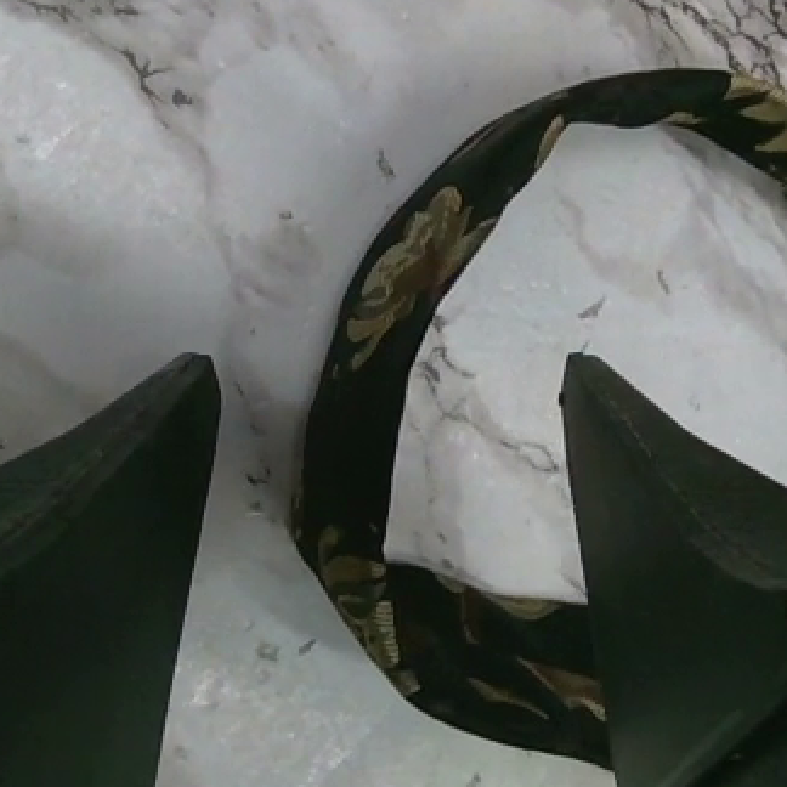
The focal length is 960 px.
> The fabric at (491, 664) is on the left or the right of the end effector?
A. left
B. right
B.
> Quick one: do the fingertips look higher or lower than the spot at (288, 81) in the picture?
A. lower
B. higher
A.
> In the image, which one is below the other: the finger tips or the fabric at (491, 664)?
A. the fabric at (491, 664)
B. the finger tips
A.
